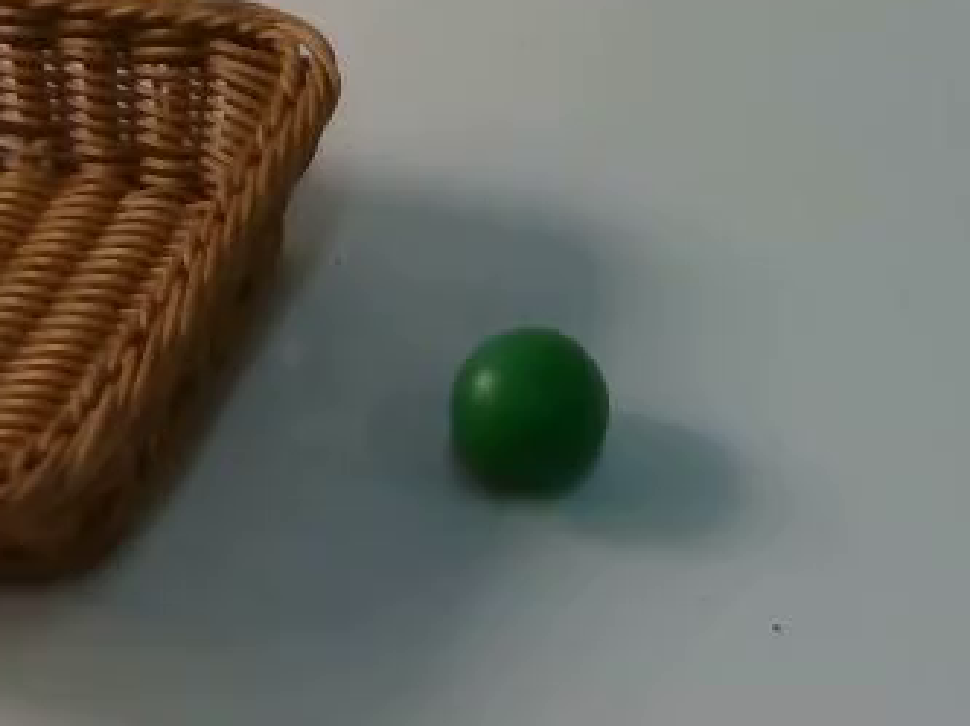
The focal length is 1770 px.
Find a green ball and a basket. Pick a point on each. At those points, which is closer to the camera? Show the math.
Green ball: pixel (528, 406), depth ≈ 47.1 cm
Basket: pixel (56, 158), depth ≈ 57.3 cm
Depths: 47.1 < 57.3
Closer to the camera: green ball
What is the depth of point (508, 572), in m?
0.479
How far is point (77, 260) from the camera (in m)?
0.544
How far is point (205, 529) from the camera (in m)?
0.490
